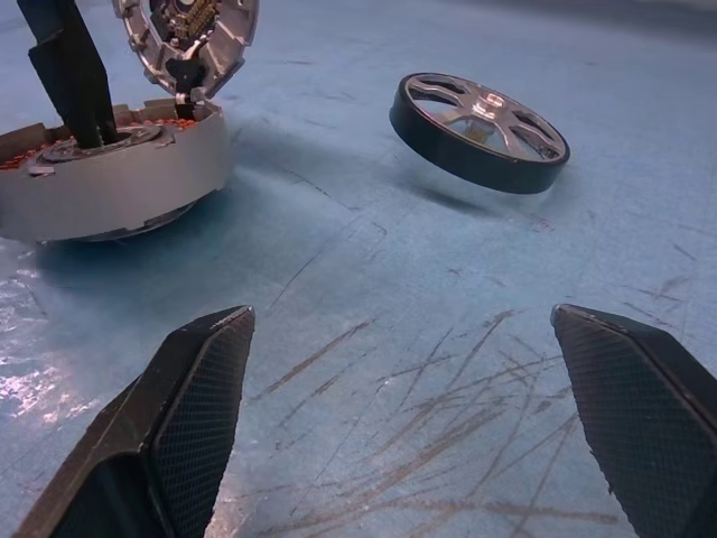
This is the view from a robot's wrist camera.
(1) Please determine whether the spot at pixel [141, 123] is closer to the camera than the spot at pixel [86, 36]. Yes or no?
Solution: No.
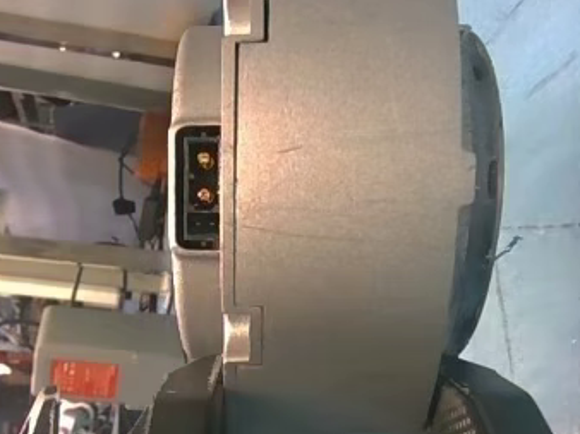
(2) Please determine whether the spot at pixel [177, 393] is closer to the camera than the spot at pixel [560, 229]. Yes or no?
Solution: Yes.
